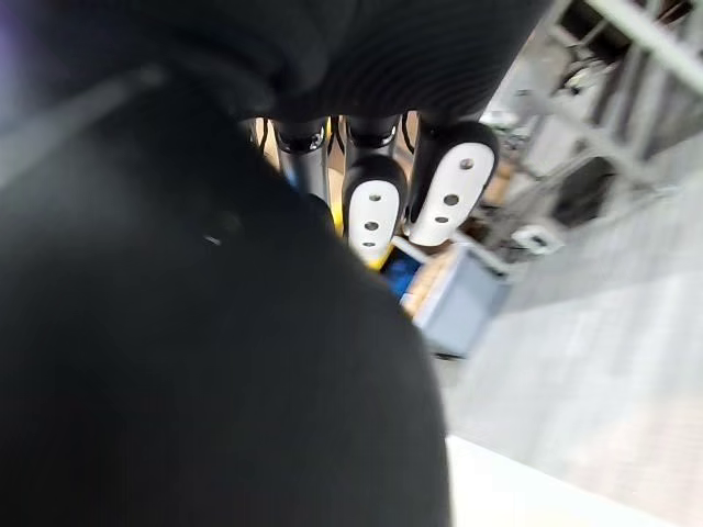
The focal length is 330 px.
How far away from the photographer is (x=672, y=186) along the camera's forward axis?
1.005 m

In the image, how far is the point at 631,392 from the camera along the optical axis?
80.3cm

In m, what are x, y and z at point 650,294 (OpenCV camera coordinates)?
(0.837, 0.045, 0.893)

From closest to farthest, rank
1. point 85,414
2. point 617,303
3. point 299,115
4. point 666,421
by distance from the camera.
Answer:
point 85,414
point 299,115
point 666,421
point 617,303

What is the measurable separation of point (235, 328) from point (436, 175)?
0.198 ft

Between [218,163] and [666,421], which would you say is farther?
[666,421]

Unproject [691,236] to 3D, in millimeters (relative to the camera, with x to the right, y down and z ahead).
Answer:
(932, -112, 870)

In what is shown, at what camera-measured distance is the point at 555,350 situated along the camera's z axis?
109.7 cm

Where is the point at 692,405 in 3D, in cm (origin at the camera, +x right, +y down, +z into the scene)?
(72.0, 26.1, 66.6)

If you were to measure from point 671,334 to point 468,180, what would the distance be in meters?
1.047

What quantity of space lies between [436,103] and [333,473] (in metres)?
0.068

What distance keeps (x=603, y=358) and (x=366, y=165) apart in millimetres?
1131

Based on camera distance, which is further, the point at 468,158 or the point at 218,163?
the point at 468,158

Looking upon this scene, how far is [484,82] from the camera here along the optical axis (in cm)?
6.3

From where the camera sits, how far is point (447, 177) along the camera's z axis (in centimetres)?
8.1

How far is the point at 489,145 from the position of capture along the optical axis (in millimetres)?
74

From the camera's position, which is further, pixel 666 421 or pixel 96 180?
pixel 666 421

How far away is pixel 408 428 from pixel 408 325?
1.8cm

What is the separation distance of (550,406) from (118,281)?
1.219 m

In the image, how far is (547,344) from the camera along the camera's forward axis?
3.763ft

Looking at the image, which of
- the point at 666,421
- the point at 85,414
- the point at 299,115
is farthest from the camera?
the point at 666,421

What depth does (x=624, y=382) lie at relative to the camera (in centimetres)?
83.1

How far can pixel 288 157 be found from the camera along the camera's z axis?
92mm
